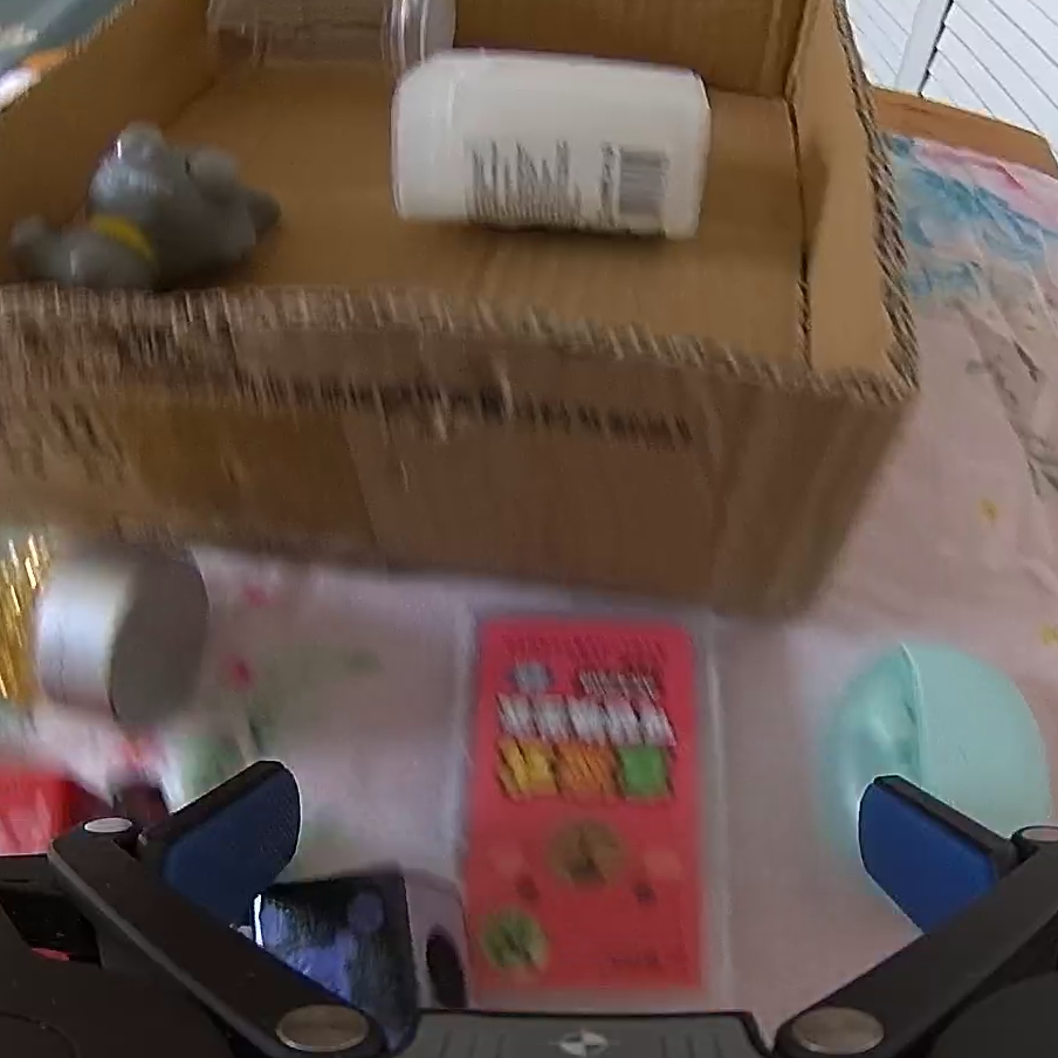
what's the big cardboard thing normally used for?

storing or shipping items

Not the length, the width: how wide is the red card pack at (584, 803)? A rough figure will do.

I'd estimate 5 cm.

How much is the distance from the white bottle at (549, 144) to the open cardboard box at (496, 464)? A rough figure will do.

Somewhere around 11 cm.

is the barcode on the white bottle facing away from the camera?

no, it's facing the camera

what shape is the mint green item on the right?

round

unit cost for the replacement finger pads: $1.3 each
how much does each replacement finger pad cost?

Each replacement finger pad costs $1.3.

